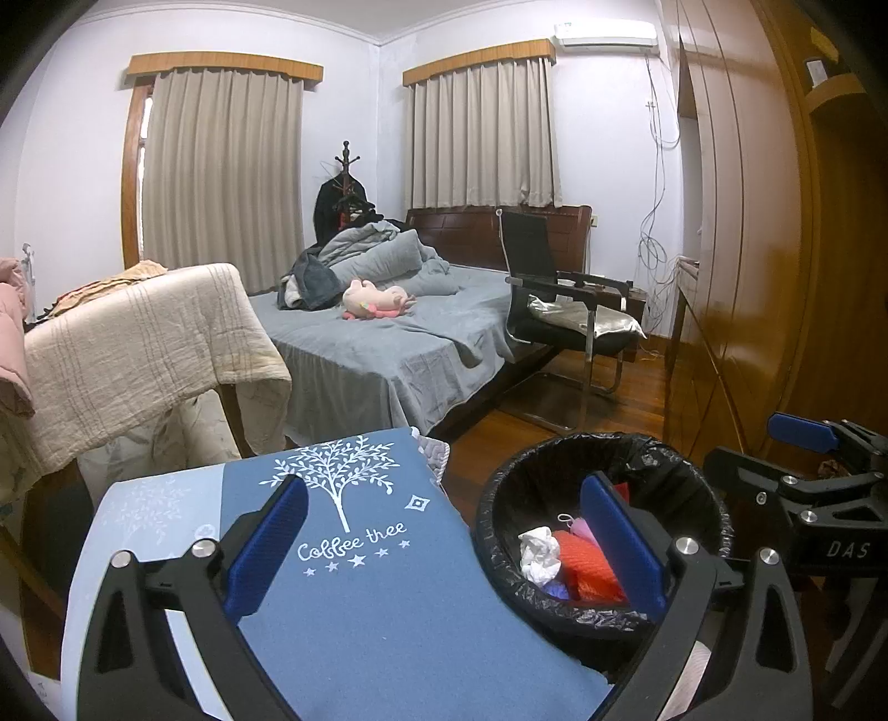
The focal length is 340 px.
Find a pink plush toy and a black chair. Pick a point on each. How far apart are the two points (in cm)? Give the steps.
Pink plush toy: pixel (372, 299), depth ≈ 134.6 cm
Black chair: pixel (528, 247), depth ≈ 145.2 cm
Difference in the image plane ≈ 73.9 cm
Depth difference = 145.2 − 134.6 = 10.6 cm
Total distance = √(difference in the image plane² + depth difference²) = √(73.9² + 10.6²) = 74.7 cm
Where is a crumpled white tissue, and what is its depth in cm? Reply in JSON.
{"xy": [538, 554], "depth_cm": 38.4}
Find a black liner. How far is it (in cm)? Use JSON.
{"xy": [666, 460], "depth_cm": 42.2}
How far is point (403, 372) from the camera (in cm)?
100.6
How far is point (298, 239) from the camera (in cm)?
265.7
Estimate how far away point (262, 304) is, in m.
1.85
